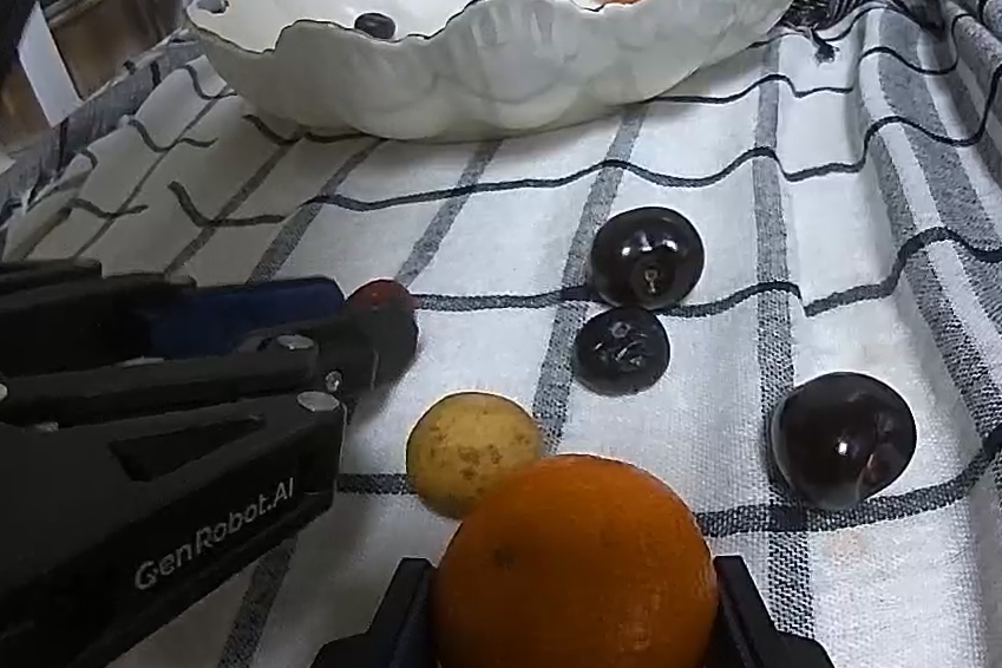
width of the blueberry less than 1.2 cm? True or false?
=> False
Tell me whether the blueberry needs to go down or up in the image to reach the small yellow fruit seen at (472, 452).
=> Down
